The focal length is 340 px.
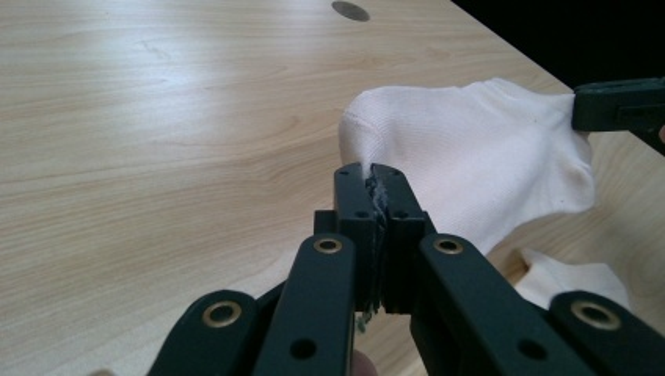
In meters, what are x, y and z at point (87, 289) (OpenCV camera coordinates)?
(-0.101, 0.042, 0.139)

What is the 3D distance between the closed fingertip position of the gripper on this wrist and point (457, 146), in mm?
62

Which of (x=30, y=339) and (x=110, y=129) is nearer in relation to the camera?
(x=30, y=339)

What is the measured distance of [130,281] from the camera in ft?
0.478

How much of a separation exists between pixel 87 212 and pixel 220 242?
0.062m

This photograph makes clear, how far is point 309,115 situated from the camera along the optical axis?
0.839 ft

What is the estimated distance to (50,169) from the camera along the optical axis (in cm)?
16.7

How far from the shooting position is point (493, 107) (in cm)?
17.1

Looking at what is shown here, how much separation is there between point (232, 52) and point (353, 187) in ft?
0.768

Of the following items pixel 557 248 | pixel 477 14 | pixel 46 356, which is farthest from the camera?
pixel 477 14

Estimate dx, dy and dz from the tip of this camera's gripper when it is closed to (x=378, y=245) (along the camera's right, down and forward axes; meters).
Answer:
(0.002, 0.006, -0.031)

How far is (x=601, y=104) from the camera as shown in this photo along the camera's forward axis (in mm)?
189

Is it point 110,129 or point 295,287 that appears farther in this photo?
point 110,129

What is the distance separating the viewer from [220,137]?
21.5cm

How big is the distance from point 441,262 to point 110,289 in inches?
5.48

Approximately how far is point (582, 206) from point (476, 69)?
277 millimetres

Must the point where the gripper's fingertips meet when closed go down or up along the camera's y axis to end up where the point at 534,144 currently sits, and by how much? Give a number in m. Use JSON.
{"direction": "up", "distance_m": 0.029}

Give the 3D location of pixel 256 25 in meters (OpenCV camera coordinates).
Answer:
(-0.071, -0.152, 0.318)

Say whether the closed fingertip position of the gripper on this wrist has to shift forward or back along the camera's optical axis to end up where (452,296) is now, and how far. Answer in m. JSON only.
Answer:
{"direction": "back", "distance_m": 0.054}

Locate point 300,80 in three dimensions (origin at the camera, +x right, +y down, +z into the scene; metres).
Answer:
(-0.027, -0.089, 0.281)

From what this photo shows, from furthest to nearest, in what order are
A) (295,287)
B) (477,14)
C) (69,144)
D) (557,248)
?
(477,14) → (557,248) → (69,144) → (295,287)

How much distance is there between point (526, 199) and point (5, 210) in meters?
0.231

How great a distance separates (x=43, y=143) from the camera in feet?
0.574

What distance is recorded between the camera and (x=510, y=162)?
0.499ft

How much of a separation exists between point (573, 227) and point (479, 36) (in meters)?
0.340

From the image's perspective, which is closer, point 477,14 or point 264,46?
point 264,46

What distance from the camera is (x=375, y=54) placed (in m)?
0.354
